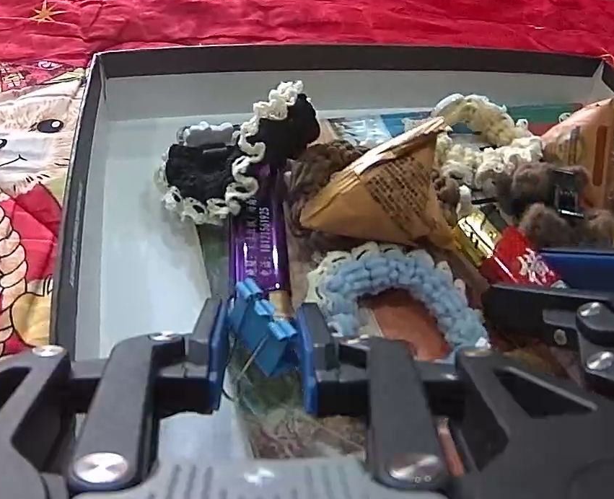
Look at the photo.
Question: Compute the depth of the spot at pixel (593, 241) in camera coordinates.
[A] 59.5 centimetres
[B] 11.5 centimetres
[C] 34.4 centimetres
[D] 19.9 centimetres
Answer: [D]

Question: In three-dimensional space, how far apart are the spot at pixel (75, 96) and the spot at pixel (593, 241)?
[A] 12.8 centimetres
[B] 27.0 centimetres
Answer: [B]

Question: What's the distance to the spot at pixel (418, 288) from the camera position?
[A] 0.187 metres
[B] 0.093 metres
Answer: [A]

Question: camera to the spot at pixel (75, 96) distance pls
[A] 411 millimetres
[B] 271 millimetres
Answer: [B]

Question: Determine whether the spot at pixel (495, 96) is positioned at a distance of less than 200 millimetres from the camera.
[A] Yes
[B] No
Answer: [B]

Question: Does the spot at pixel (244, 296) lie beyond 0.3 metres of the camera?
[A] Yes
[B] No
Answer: [B]

